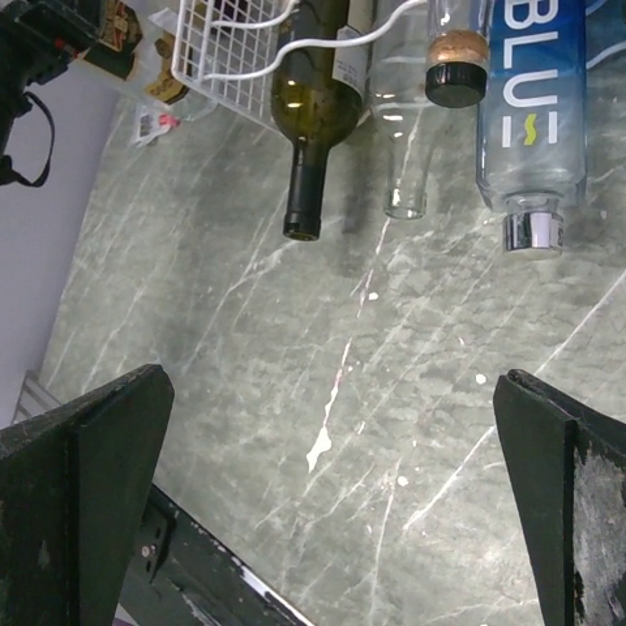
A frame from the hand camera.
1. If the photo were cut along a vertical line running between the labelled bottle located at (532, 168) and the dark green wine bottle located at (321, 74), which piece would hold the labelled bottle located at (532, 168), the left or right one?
Right
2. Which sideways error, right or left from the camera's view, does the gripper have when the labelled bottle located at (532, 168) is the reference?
Left
